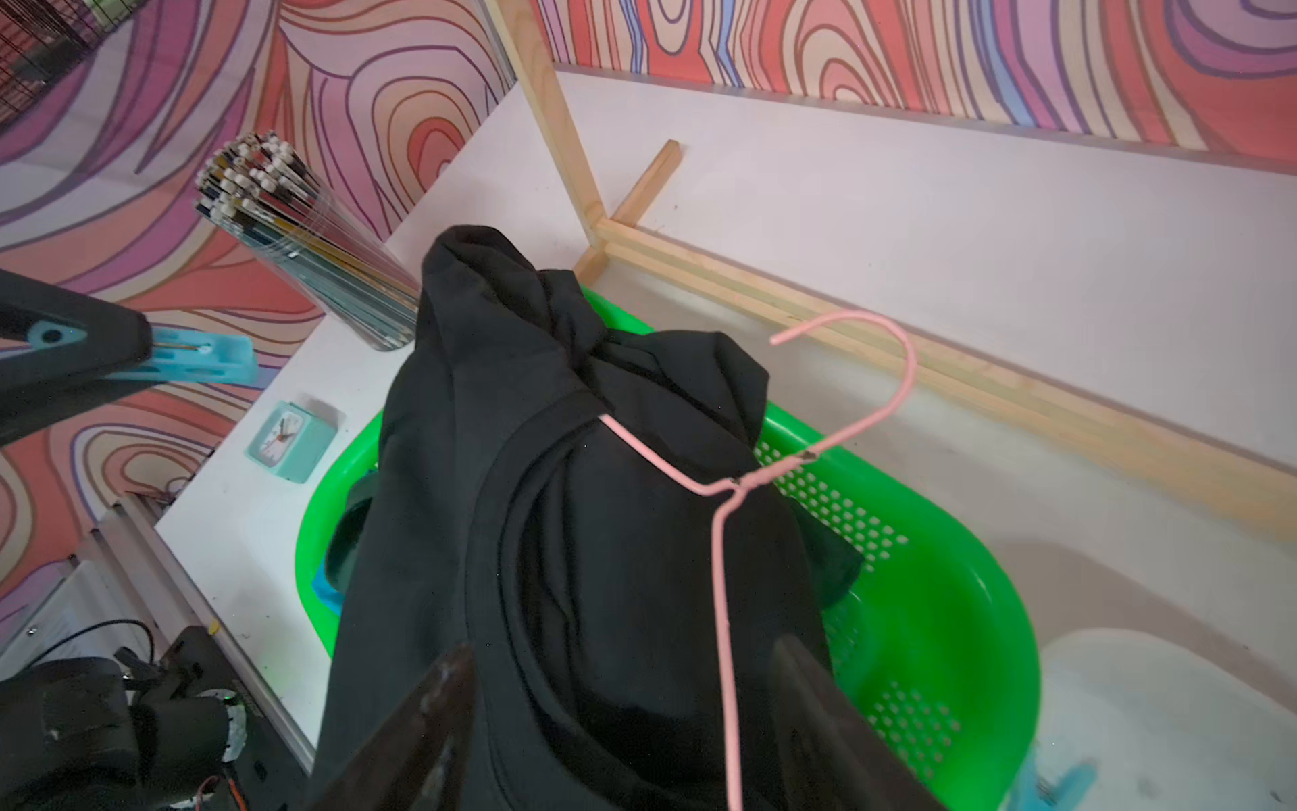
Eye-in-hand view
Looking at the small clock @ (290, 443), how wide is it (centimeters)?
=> 6.8
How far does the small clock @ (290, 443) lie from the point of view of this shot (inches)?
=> 17.1
